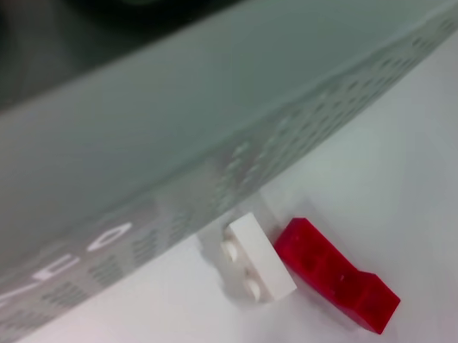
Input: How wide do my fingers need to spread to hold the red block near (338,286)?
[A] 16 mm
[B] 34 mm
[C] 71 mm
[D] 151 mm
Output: A
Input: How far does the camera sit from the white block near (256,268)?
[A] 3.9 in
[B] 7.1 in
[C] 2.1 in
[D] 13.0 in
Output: B
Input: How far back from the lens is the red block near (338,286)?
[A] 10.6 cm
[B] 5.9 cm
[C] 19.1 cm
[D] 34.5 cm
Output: C
